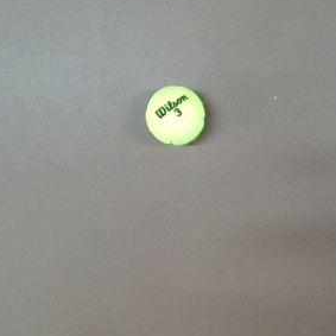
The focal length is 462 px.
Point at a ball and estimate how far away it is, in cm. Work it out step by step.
Pixel: (174, 116)
Edge pixels: (170, 144), (180, 85)
Apparent span = sqrt((180 - 170)^2 + (144 - 85)^2) = 60 px
Real span ≈ 6.7 cm
Distance from the camera = focal length * real span / apparent span = 462 * 6.7 / 60 = 51.6 cm
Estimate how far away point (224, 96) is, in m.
0.569
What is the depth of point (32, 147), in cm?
58.3
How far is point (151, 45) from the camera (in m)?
0.556
